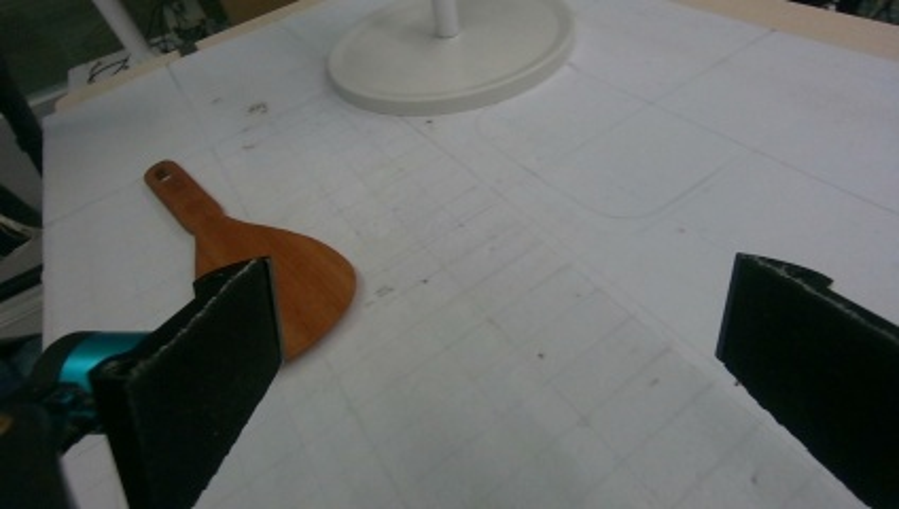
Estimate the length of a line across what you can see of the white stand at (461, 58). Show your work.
Real span ≈ 19.7 cm
Edges: (329, 58), (565, 58)
Apparent span = 565 − 329 = 236 px
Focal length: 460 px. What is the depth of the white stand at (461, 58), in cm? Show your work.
Depth = focal length × real span / apparent span = 460 × 19.7 / 236 = 38.4 cm
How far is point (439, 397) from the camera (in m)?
0.188
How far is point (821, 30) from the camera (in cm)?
33.7
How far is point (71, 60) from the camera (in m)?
2.250
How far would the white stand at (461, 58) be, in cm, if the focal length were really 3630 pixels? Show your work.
Depth = focal length × real span / apparent span = 3630 × 19.7 / 236 = 303.0 cm
